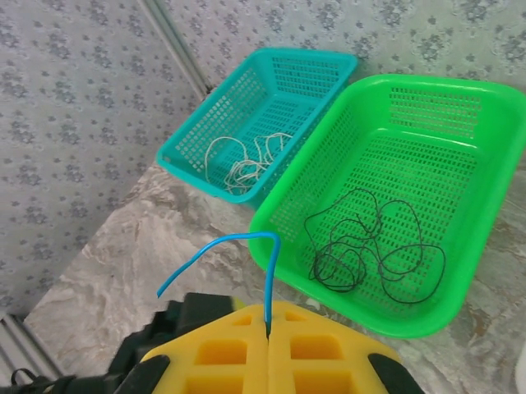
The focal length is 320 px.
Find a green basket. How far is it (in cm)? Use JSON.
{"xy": [431, 143], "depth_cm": 52.5}
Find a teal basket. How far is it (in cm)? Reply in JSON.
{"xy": [282, 89], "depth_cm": 73.5}
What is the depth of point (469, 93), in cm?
45.0
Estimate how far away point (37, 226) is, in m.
0.681
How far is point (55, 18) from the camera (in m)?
0.618
